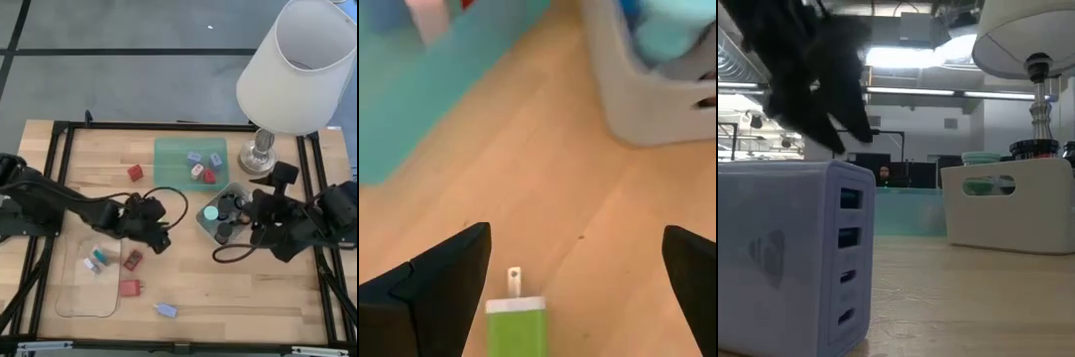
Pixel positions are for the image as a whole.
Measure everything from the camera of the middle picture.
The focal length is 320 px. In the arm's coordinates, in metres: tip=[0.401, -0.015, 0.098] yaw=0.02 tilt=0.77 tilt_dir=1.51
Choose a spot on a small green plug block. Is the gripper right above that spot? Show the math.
Small green plug block: pixel (516, 324)
Where the gripper would land: (550, 278)
Offset right in the picture ≈ -0.021 m
Offset up in the picture ≈ -0.027 m
Picture right, in the arm's axes = (cos(yaw), sin(yaw)) = (cos(0.02), sin(0.02)) = (1.000, 0.020)
Picture up, in the arm's axes = (-sin(yaw), cos(yaw)) = (-0.020, 1.000)
Move = offset right * picture right + offset up * picture up = -0.021 * (1.000, 0.020) + (-0.027) * (-0.020, 1.000) = (-0.020, -0.027) m
New position = tip + move = (0.401, -0.015) + (-0.020, -0.027) = (0.381, -0.042) m
Distance to move = sqrt((-0.020)^2 + (-0.027)^2) = 0.034 m
Lined up (within 0.02 m)? 0.034 >= 0.02, so no
